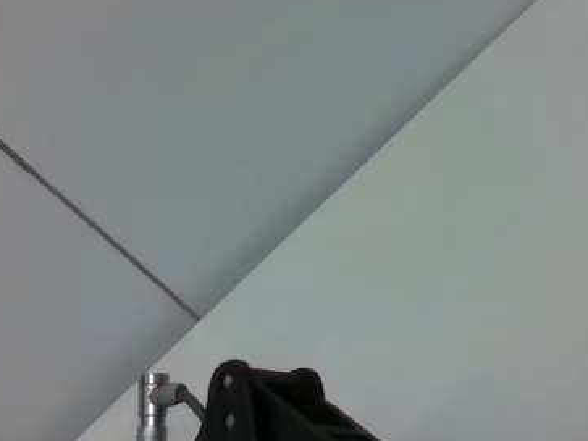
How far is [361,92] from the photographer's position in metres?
0.748

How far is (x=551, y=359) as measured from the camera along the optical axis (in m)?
0.488

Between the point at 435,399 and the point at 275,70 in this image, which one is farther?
the point at 275,70

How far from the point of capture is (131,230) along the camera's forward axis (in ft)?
2.354

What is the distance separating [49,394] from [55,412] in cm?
1.6

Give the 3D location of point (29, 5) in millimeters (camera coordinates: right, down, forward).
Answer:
(-169, -138, 635)

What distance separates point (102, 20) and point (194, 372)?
249mm

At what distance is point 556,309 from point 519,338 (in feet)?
0.081

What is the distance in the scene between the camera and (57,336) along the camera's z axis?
0.726 meters

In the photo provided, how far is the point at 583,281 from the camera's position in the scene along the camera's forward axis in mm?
507

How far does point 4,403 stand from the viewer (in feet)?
2.391

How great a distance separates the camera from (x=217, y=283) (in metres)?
0.759

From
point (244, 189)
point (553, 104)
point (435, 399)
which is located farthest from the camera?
point (244, 189)

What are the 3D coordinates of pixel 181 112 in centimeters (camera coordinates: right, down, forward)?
(-8.0, -7.7, 70.0)

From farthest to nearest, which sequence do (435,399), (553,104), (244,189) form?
(244,189) > (553,104) > (435,399)

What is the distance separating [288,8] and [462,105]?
145 mm

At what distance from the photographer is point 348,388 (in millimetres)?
580

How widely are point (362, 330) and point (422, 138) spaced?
0.568 feet

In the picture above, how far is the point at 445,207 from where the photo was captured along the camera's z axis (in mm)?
631

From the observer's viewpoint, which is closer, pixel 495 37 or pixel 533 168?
pixel 533 168

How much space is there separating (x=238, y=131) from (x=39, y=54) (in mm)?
151

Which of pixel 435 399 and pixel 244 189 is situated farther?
pixel 244 189

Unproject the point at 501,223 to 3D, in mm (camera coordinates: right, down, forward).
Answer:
(125, 2, 583)
